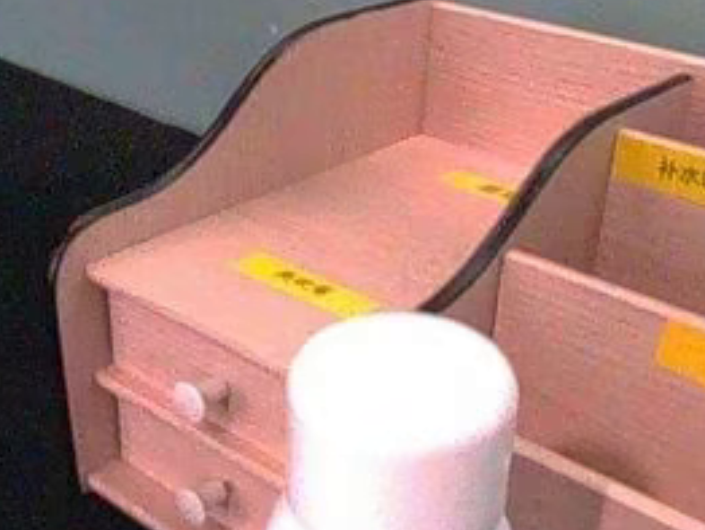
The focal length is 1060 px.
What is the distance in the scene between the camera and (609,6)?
0.465 metres

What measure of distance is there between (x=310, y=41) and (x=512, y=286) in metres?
0.126

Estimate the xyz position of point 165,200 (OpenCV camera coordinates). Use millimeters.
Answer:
(-60, -20, 339)

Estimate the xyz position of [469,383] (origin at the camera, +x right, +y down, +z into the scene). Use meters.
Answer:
(0.017, 0.018, 0.159)

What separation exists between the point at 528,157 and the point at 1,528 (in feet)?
0.767

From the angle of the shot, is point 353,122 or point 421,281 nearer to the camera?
point 421,281

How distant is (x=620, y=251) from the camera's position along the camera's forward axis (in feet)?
1.110

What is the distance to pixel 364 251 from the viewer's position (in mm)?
339

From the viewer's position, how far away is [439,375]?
0.525ft

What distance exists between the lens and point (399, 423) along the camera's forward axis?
15.0 centimetres

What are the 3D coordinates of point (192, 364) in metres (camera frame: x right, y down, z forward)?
(-0.047, 0.030, 0.310)

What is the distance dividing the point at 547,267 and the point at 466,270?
2.1cm

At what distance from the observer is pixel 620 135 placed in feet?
1.068

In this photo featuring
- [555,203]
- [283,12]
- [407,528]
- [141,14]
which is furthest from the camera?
[141,14]

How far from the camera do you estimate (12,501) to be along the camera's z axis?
35.0cm

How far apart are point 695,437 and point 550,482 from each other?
5.8 centimetres

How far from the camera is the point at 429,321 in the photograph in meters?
0.173

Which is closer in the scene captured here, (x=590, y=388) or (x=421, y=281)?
(x=590, y=388)

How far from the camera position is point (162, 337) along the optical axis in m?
0.315

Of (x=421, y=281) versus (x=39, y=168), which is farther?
(x=39, y=168)

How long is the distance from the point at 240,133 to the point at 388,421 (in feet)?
0.728

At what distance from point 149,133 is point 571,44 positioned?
0.358 metres

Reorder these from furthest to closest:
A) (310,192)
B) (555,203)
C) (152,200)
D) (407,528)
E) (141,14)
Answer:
1. (141,14)
2. (310,192)
3. (152,200)
4. (555,203)
5. (407,528)
